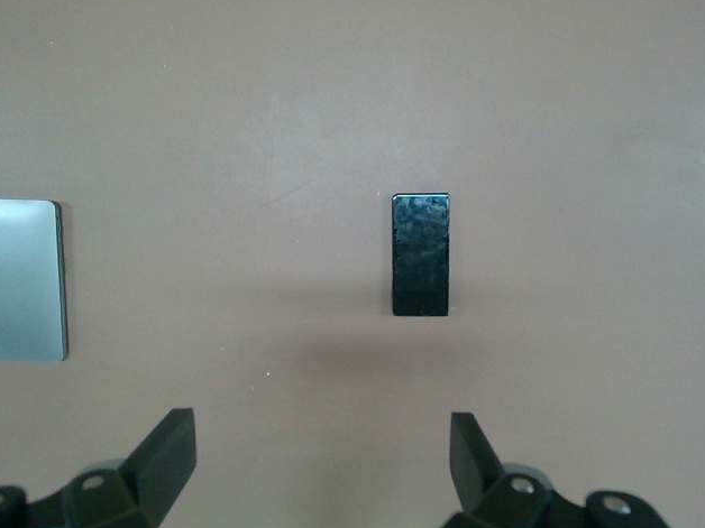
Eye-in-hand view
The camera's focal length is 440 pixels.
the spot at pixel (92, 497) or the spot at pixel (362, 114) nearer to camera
The spot at pixel (92, 497).
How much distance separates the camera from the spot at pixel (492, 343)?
~57.0 centimetres.
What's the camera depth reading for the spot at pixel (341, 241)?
~55.6 centimetres.
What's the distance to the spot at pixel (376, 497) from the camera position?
~59.8 centimetres.
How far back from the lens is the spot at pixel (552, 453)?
~58.8 centimetres.
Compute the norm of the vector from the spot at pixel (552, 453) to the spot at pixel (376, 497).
~24.9 centimetres.
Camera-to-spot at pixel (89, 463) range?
~59.6 centimetres.
